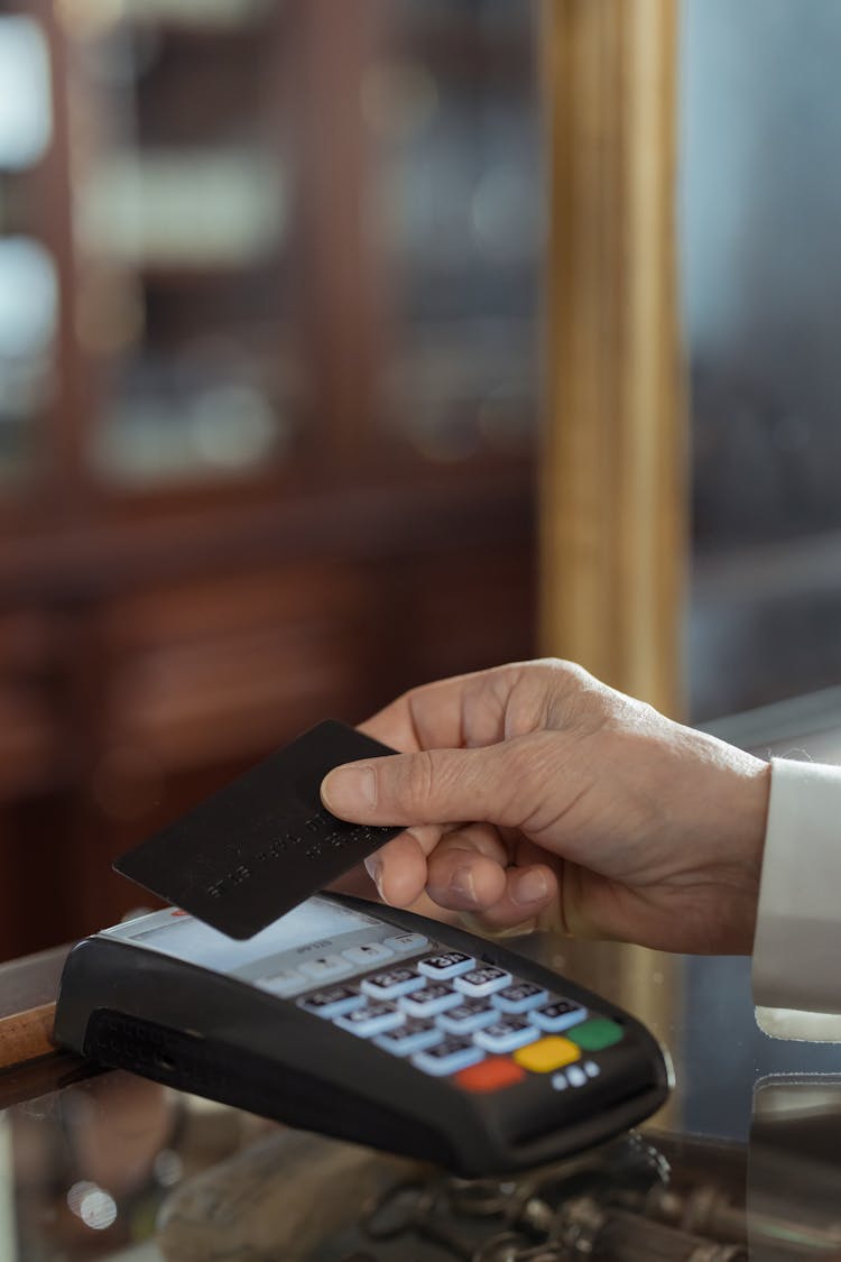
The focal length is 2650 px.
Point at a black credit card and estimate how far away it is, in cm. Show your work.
Location: (260, 838)
Endpoints: (166, 899), (391, 753)
Apparent size = √((391 − 166)² + (899 − 753)²) = 268 px
Physical size ≈ 8.0 cm
Depth = focal length × physical size / apparent size = 2650 × 8.0 / 268 = 79.1 cm
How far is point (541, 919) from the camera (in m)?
0.92
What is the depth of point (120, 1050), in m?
0.78
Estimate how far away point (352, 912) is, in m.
0.83
